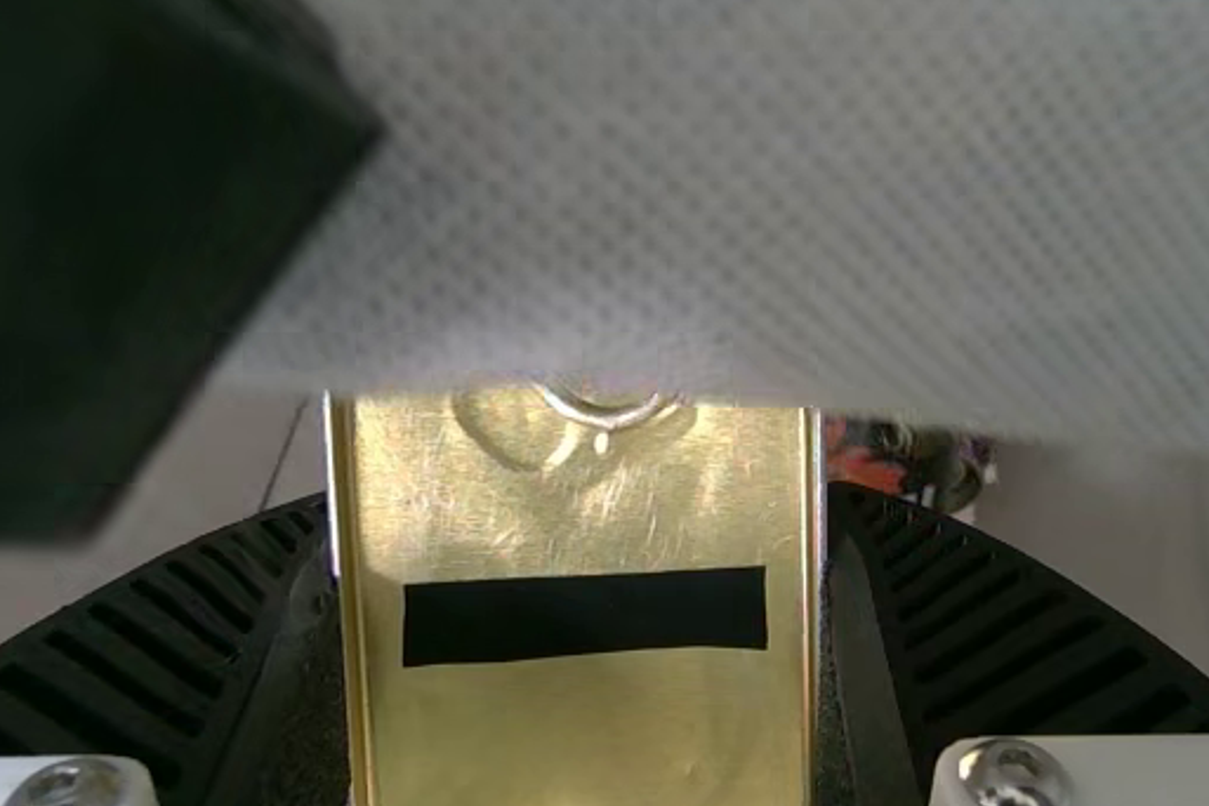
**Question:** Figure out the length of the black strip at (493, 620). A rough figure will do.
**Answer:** 4 cm

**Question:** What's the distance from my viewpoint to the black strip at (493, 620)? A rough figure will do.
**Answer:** 10 cm

